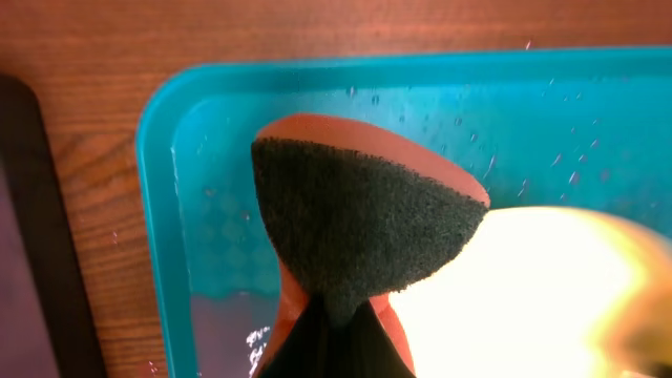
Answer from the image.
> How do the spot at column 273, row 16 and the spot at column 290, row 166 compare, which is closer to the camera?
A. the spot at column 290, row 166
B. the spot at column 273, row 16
A
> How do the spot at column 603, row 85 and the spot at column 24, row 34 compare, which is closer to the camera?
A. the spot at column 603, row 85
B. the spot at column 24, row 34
B
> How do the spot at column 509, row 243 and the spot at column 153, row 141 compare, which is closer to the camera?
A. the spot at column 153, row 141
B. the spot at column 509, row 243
A
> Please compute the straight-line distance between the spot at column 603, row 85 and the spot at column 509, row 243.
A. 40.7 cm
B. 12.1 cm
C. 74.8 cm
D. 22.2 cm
B
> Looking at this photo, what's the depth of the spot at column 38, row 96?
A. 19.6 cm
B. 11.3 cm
A
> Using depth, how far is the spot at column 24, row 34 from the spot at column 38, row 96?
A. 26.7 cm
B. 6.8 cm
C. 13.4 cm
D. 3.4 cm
D
